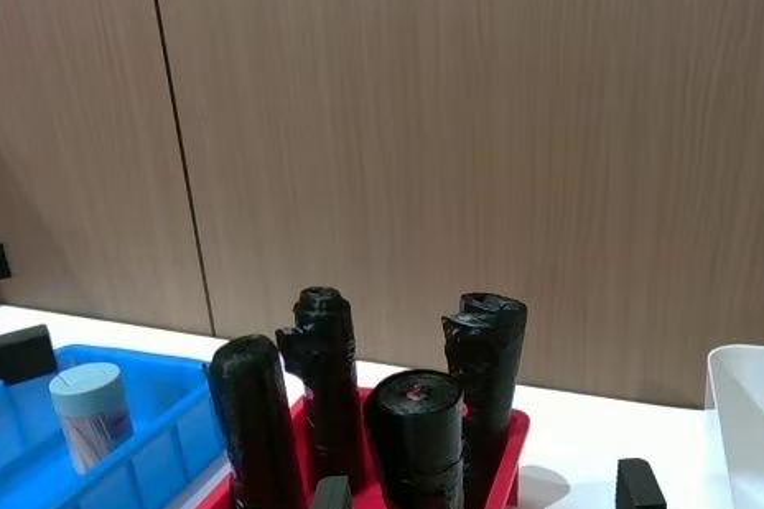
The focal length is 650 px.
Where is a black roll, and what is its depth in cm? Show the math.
Location: (247, 389)
Edge pixels: (228, 450), (292, 441)
Apparent span = √((292 − 228)² + (450 − 441)²) = 65 px
Actual span ≈ 3.6 cm
Distance = focal length × actual span ÷ apparent span = 650 × 3.6 ÷ 65 = 36.0 cm
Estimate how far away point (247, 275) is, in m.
0.72
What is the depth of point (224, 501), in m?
0.40
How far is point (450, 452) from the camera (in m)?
0.32
